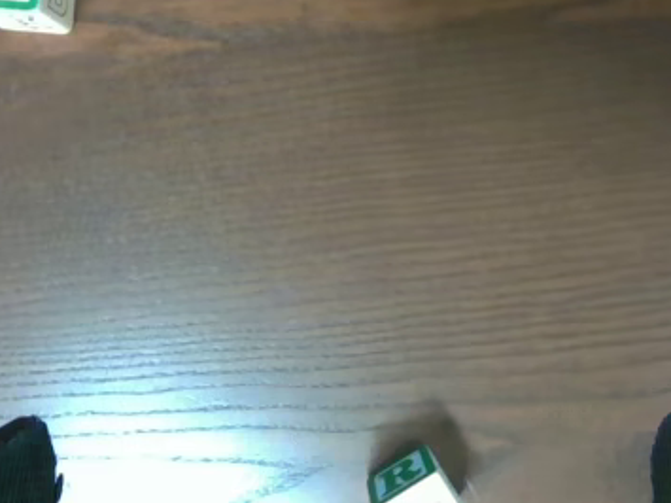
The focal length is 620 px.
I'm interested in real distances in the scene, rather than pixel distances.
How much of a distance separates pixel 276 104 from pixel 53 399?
156mm

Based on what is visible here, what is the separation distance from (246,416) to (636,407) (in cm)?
16.9

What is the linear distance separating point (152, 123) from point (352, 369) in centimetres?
13.3

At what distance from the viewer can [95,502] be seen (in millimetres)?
265

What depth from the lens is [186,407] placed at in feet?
0.862

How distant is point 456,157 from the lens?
257 millimetres

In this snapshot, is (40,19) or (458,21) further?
(458,21)

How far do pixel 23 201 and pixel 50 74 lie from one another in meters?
0.053

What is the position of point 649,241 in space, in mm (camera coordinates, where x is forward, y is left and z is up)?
(261, -135, 5)

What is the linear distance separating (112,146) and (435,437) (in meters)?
0.184

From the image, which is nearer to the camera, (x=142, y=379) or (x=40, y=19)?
(x=40, y=19)

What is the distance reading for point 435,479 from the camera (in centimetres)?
23.5

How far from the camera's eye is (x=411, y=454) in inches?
10.28

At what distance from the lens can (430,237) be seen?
0.259 meters

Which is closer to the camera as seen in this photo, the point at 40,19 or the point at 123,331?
the point at 40,19

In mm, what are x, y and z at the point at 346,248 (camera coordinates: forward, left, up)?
(259, -5, 1)

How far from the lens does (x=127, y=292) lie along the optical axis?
0.849 ft

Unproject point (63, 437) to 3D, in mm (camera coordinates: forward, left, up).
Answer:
(263, 116, -79)

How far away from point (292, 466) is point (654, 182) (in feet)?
0.647

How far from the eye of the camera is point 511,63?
254 millimetres

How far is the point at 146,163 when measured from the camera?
0.255m
